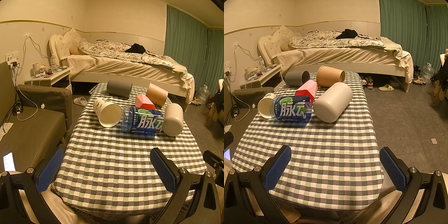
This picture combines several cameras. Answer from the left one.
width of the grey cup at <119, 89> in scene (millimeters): 66
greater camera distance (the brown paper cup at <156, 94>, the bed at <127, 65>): bed
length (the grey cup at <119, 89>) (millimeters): 102
